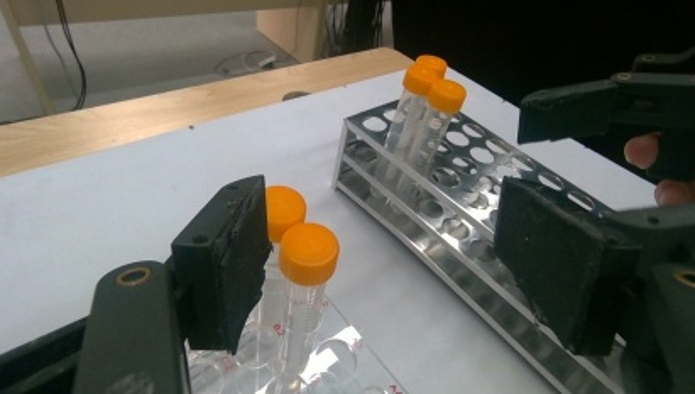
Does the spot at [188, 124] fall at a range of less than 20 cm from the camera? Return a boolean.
false
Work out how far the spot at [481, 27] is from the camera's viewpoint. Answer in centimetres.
roughly 116.1 cm
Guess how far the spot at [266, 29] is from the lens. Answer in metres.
roughly 2.163 m
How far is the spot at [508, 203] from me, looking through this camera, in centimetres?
roughly 9.7 cm
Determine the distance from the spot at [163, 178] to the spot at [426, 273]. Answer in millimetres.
roughly 225 mm
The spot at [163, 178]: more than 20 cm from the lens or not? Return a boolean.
true
